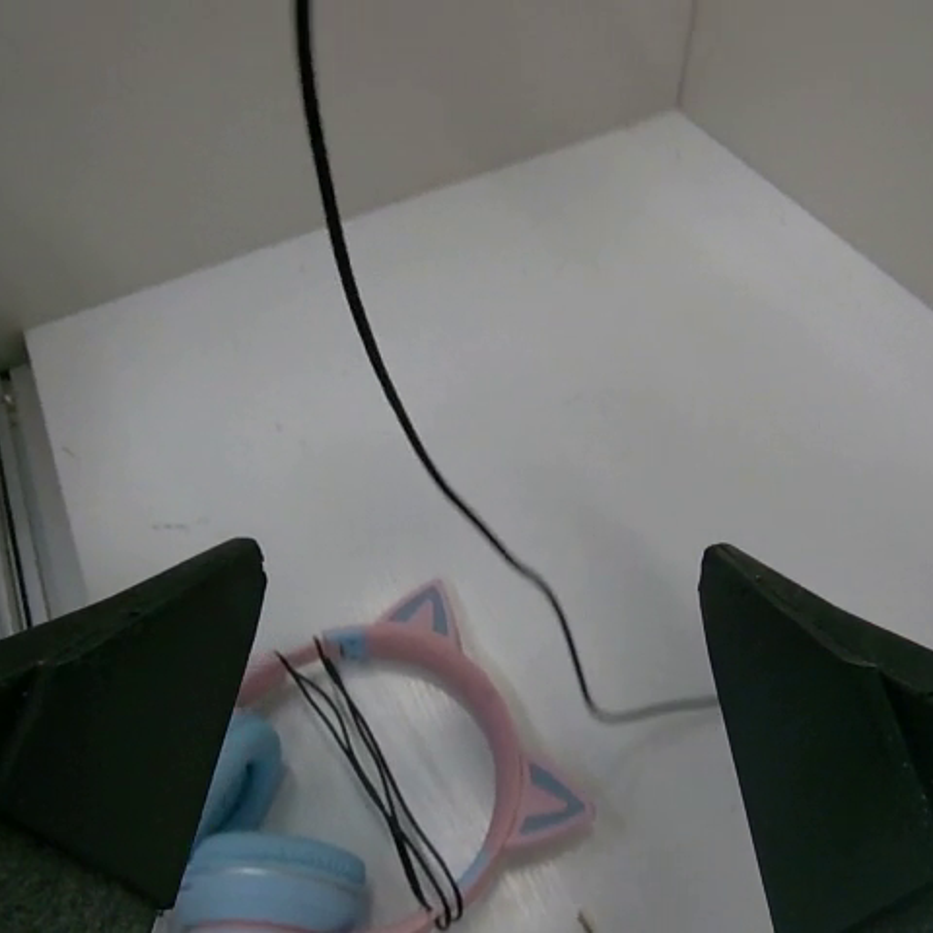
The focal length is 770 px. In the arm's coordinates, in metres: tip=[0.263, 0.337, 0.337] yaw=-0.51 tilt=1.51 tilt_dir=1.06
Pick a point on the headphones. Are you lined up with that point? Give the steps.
Headphones: pixel (249, 879)
Where the gripper would land if lowered vertically: (513, 840)
Gap right in the image: about -0.119 m
Gap up in the image: about -0.023 m
Image right, in the arm's axes = (cos(yaw), sin(yaw)) = (cos(-0.51), sin(-0.51)) = (0.873, -0.488)
Image up, in the arm's axes = (-sin(yaw), cos(yaw)) = (0.488, 0.873)
Move = gap right * image right + gap up * image up = -0.119 * (0.873, -0.488) + (-0.023) * (0.488, 0.873) = (-0.115, 0.038) m
New position = tip + move = (0.263, 0.337) + (-0.115, 0.038) = (0.148, 0.375) m
Distance to move = sqrt((-0.115)^2 + 0.038^2) = 0.121 m
Lined up (within 0.02 m)? 0.121 >= 0.02, so no
